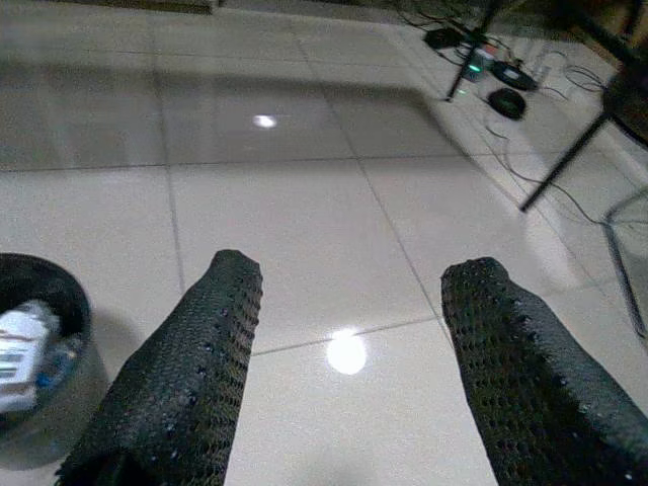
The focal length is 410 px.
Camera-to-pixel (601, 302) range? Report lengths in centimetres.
Around 103.7 cm
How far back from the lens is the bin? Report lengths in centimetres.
Around 55.6 cm
